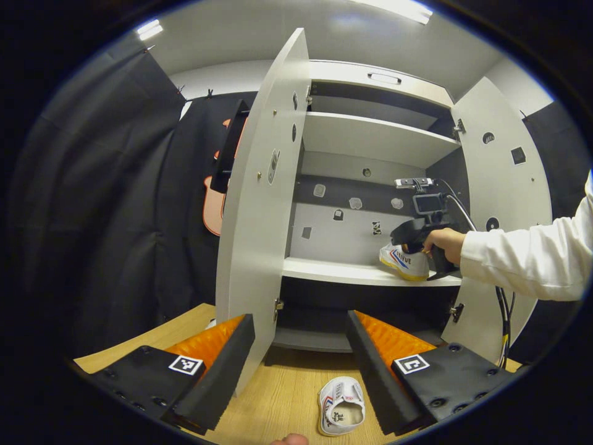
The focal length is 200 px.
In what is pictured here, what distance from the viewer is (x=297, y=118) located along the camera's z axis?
1.180 ft

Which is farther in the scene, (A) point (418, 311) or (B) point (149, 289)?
(B) point (149, 289)

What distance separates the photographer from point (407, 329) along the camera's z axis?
0.46 m

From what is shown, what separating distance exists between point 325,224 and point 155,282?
879 mm

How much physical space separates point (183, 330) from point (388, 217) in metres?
0.90

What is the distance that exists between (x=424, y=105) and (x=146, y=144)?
120.4 centimetres

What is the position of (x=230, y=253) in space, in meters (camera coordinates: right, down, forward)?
(-0.055, 0.029, 0.154)

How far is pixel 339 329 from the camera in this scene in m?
0.50

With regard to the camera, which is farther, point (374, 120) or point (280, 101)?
point (374, 120)

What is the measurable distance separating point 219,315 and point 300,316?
51.2 centimetres

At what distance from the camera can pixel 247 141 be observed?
16.4 cm

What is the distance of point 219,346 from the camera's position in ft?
0.29

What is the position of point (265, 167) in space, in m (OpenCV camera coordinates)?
(-0.035, -0.071, 0.216)

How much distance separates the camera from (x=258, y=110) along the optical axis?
16.9 centimetres

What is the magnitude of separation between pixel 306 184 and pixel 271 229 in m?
0.49

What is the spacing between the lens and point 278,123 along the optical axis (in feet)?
0.76

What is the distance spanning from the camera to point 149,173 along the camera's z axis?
74.5 cm

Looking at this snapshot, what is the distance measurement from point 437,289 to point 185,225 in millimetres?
1129

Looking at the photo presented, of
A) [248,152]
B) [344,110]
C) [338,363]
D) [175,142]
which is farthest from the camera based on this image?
[175,142]

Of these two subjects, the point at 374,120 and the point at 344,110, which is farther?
the point at 344,110

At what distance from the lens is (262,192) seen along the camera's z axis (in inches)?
8.47

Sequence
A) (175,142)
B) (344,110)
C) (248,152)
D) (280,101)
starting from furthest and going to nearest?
(175,142) > (344,110) > (280,101) > (248,152)

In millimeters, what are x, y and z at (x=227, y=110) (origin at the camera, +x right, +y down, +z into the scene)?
(-422, -771, 963)
